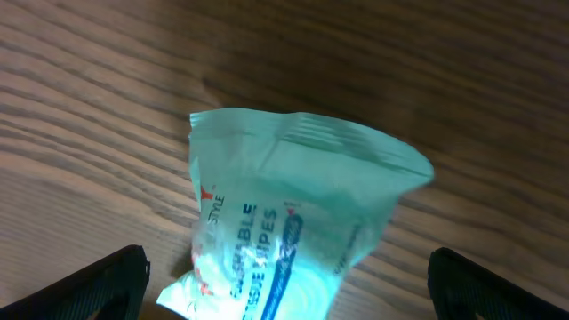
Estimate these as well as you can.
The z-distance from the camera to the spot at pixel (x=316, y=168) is 88 mm.
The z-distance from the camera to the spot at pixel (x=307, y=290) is 93 mm.
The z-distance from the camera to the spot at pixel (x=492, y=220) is 127 mm.
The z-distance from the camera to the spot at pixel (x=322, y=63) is 115 mm.
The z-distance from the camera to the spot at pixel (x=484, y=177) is 122 mm.
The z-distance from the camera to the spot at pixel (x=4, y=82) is 131 mm.
